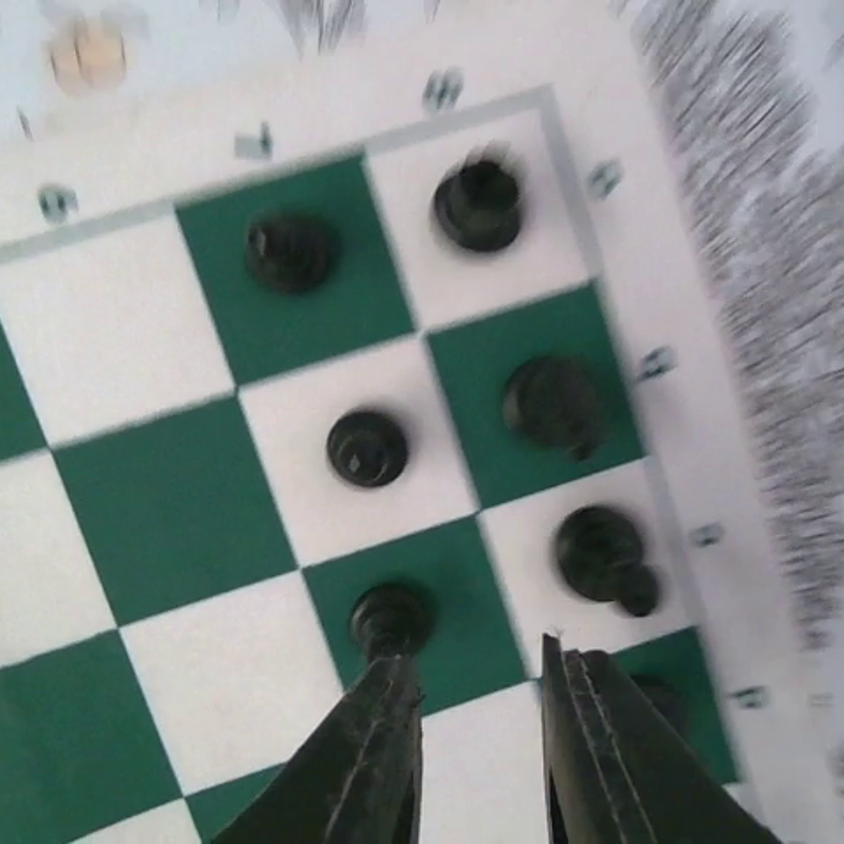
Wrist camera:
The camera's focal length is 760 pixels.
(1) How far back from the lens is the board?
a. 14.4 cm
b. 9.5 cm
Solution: a.
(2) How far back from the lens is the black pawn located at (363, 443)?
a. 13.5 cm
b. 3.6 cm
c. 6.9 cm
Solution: a.
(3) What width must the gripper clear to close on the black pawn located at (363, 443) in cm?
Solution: 1.4 cm
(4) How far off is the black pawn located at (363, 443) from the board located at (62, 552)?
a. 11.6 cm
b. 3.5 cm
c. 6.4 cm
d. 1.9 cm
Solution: c.
